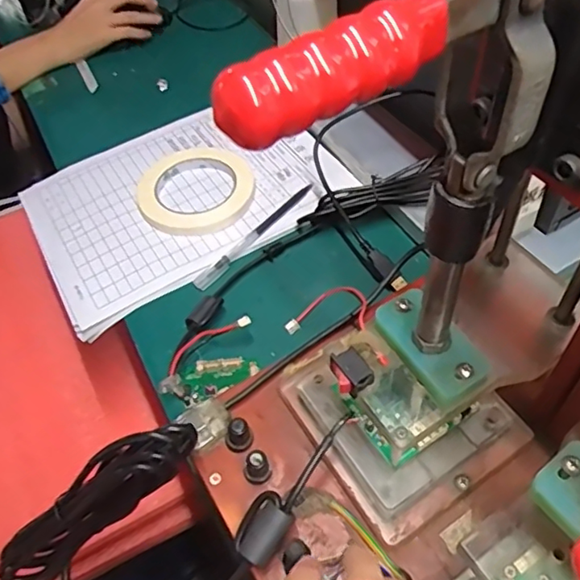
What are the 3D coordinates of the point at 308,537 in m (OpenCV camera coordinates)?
(0.010, 0.131, 0.309)

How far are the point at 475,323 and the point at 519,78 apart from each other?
20.8 cm

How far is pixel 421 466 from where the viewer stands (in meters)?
0.31

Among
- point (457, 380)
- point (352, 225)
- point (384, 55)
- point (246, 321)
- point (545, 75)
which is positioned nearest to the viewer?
point (384, 55)

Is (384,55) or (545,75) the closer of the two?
(384,55)

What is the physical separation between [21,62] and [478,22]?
0.69m

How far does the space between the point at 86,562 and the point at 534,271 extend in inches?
20.49

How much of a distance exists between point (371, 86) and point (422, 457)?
0.23m

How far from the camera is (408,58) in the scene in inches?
5.26

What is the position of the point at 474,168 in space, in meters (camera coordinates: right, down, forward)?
(0.063, -0.041, 0.190)

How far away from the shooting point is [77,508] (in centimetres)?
32.5

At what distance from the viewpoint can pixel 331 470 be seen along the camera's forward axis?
0.33m

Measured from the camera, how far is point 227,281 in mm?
503

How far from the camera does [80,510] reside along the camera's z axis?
0.33 meters

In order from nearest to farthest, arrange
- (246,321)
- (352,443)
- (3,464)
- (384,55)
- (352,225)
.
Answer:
(384,55)
(352,443)
(246,321)
(352,225)
(3,464)

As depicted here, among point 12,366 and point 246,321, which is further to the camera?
point 12,366

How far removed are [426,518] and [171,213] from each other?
14.23 inches

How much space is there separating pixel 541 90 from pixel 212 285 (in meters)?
0.38

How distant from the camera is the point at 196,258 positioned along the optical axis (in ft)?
1.70

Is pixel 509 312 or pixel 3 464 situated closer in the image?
pixel 509 312

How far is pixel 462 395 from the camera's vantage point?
0.916 feet

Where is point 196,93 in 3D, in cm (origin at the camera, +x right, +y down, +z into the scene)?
(-12.3, -25.7, 74.7)

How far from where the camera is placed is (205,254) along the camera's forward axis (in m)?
0.52
